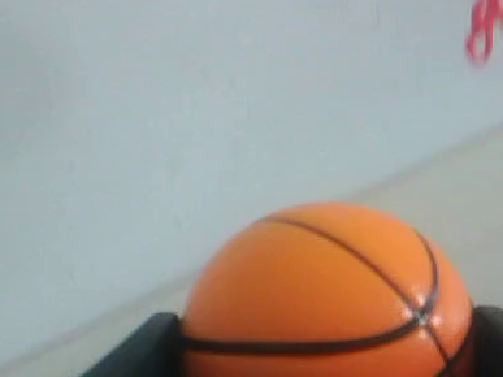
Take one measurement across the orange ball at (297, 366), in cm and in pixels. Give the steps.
Actual size ≈ 4.7 cm
Endpoints: (183, 370), (472, 362)
Size in the image = sqrt((472 - 183)^2 + (370 - 362)^2) = 289 px
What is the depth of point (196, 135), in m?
0.272
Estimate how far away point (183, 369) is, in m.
0.108
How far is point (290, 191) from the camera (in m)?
0.334
